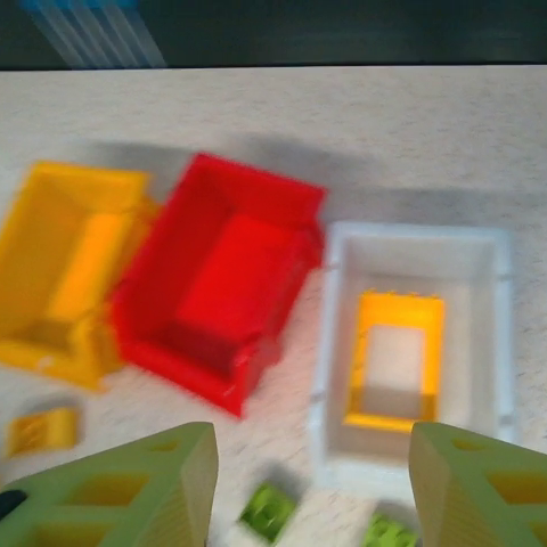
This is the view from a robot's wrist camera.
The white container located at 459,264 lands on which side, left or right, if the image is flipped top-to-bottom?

right

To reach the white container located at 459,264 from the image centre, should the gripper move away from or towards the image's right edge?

towards

